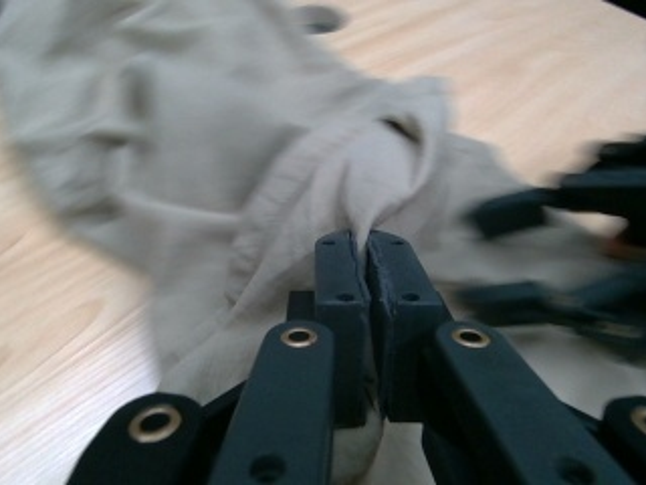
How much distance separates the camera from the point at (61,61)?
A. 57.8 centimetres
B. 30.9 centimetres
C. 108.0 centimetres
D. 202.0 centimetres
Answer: B.
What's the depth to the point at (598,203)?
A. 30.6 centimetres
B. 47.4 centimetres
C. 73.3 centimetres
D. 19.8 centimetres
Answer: D.
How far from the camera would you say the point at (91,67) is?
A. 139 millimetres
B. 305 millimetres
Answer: B.
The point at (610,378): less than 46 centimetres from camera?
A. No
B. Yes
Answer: B.
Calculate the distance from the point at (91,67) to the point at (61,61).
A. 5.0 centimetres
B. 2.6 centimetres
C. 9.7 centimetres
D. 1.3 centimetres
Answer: B.
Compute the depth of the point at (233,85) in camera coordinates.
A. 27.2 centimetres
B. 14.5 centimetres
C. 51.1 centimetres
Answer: A.
